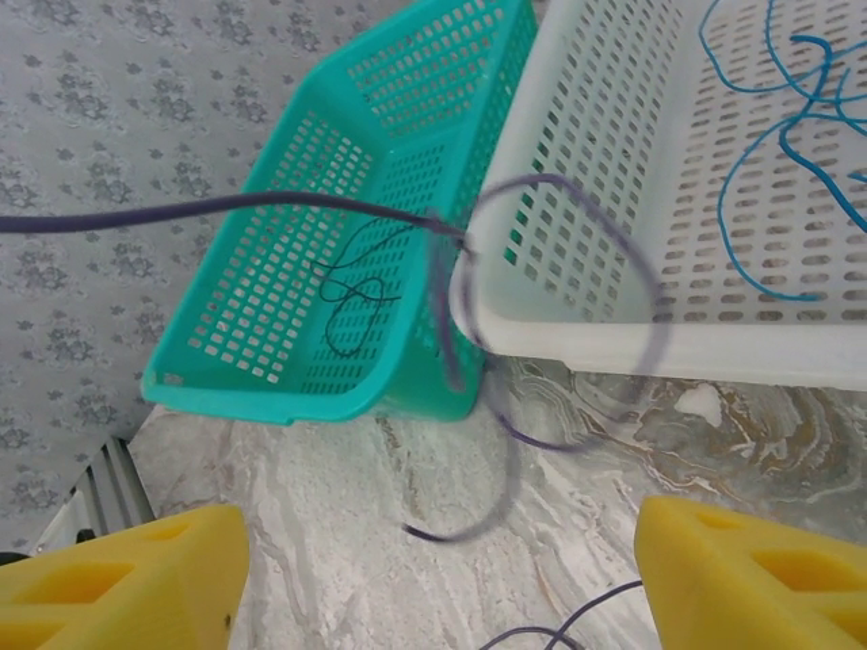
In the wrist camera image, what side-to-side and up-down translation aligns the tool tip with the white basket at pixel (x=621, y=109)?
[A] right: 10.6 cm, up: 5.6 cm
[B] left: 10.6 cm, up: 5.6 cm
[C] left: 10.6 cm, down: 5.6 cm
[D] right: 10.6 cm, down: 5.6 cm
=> A
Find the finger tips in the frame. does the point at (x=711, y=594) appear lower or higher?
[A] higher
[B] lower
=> B
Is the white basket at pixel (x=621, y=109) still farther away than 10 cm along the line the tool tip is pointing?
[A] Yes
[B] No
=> A
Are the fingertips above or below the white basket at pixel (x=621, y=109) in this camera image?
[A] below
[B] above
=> A
